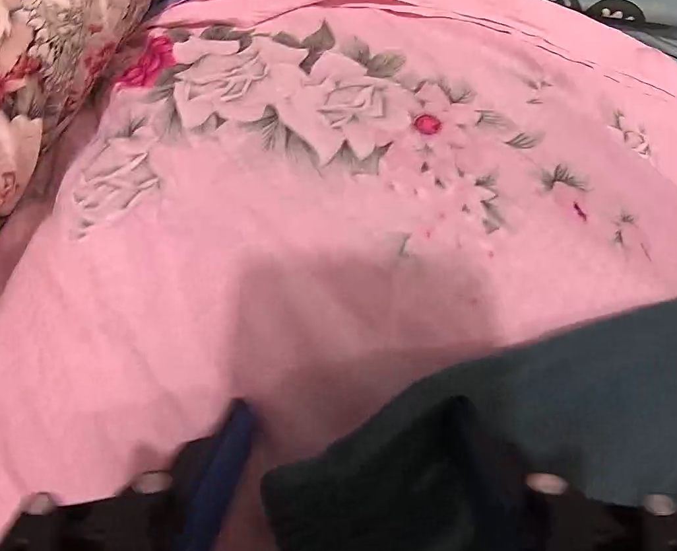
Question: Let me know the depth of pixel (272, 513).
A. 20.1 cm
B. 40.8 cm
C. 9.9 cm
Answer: C. 9.9 cm

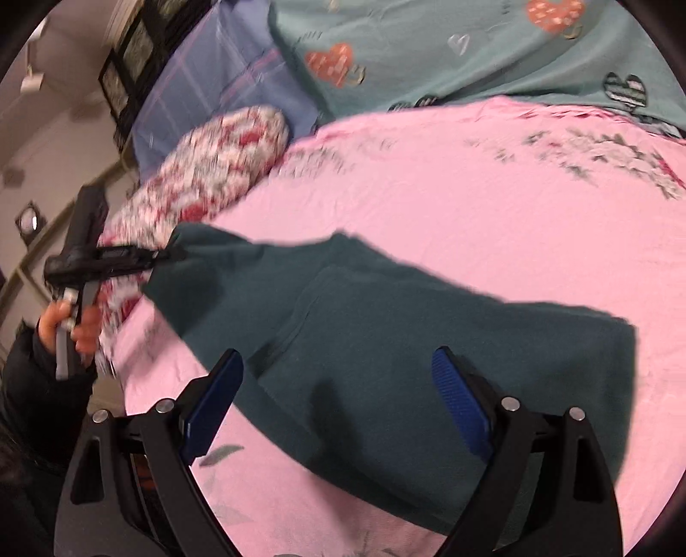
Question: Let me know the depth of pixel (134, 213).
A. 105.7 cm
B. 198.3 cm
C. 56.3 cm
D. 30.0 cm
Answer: C. 56.3 cm

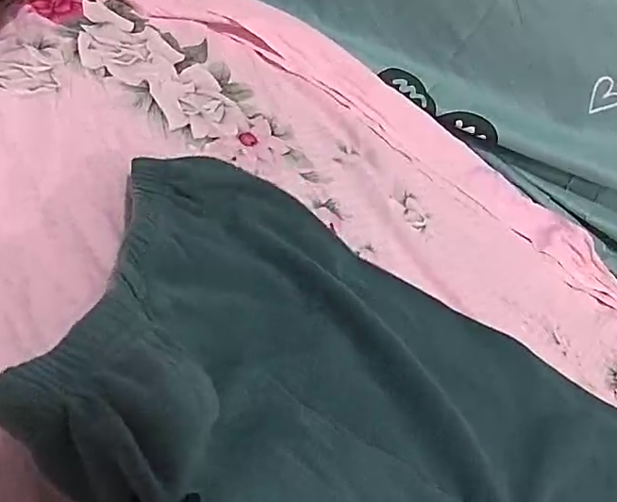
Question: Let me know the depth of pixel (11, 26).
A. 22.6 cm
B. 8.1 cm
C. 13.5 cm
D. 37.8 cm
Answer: D. 37.8 cm

